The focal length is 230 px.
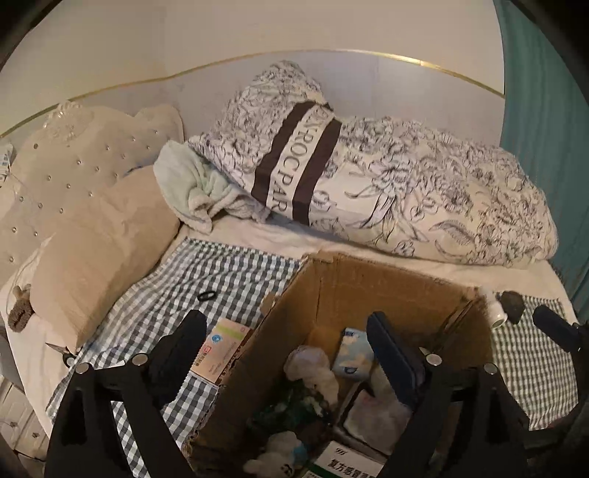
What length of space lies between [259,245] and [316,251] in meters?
0.133

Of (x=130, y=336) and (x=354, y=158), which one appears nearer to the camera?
(x=130, y=336)

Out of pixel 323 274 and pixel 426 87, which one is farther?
pixel 426 87

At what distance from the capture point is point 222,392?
0.452 ft

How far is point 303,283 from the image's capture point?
0.245 meters

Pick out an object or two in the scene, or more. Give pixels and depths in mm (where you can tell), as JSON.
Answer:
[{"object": "open cardboard box", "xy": [368, 279], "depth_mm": 256}, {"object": "teal curtain", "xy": [545, 110]}, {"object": "tissue pack", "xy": [353, 353], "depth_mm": 280}, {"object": "black hair tie", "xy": [206, 295]}, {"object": "flowered duvet", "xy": [405, 184], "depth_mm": 422}, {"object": "medicine box", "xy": [350, 463]}]

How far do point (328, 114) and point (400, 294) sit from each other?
487 mm

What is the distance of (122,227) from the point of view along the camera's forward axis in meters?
0.422

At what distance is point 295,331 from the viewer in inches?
10.52

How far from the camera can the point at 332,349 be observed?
31.0cm

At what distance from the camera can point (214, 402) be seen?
12.9 centimetres

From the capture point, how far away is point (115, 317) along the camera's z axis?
315mm

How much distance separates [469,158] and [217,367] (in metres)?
0.862

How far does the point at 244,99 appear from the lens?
2.050 ft

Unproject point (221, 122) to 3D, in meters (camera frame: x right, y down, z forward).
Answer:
(-0.265, -0.537, 0.799)

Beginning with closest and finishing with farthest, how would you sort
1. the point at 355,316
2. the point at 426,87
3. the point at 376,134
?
the point at 355,316, the point at 376,134, the point at 426,87

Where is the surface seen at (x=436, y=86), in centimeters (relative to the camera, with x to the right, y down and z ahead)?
(73.4, -80.6, 69.2)

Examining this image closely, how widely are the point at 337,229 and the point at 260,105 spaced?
0.460 meters
